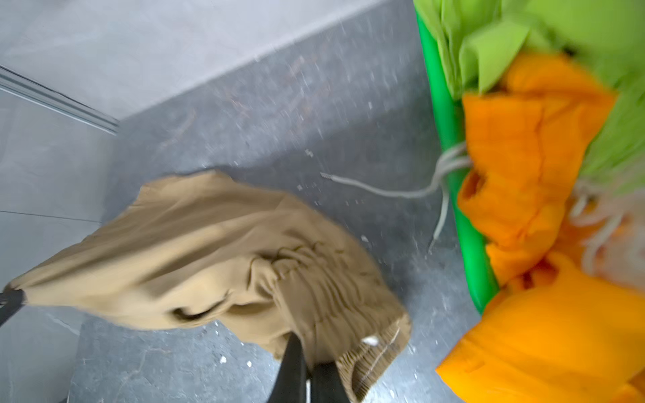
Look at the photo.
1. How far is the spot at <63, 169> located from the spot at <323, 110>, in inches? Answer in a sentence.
The actual distance between the spot at <63, 169> and the spot at <323, 110> is close to 29.0 in.
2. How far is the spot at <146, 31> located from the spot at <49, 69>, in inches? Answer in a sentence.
The actual distance between the spot at <146, 31> and the spot at <49, 69> is close to 11.7 in.
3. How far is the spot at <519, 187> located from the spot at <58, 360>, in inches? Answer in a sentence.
The actual distance between the spot at <519, 187> and the spot at <58, 360> is close to 38.3 in.
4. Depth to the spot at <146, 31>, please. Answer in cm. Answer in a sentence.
The distance between the lens and the spot at <146, 31> is 42.6 cm.
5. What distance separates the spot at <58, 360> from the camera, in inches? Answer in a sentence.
The spot at <58, 360> has a depth from the camera of 22.8 in.
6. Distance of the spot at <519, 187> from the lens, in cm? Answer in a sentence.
The spot at <519, 187> appears at a camera distance of 13.9 cm.
